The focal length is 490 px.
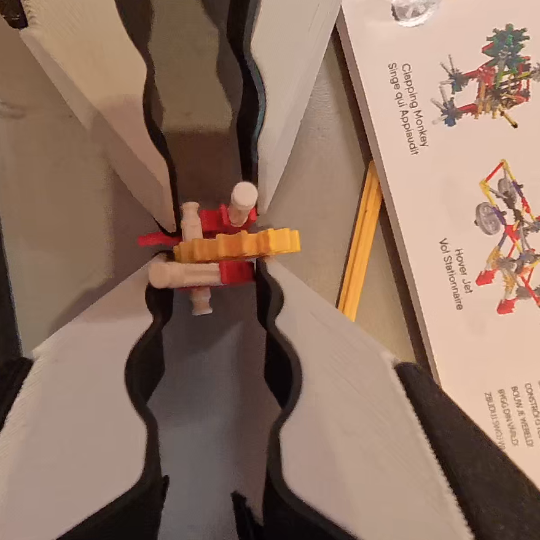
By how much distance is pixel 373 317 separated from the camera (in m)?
0.168

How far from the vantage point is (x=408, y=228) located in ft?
0.507

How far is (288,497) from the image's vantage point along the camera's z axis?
69mm

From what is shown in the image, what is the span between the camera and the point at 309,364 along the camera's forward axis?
9.3 centimetres

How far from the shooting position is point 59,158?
0.549 ft

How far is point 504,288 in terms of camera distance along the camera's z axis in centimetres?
15.3
